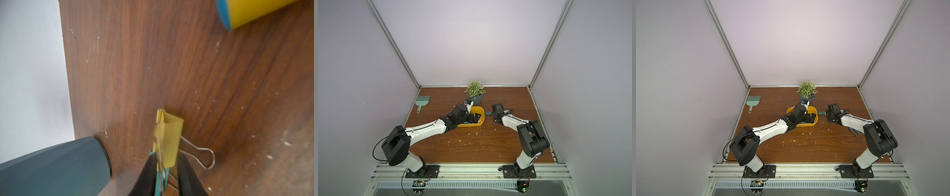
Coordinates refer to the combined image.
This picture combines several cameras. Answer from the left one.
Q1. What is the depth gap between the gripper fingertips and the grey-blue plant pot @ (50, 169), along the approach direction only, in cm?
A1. 3.6

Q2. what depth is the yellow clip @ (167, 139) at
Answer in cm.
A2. 9.8

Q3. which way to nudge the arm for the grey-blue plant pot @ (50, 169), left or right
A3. left

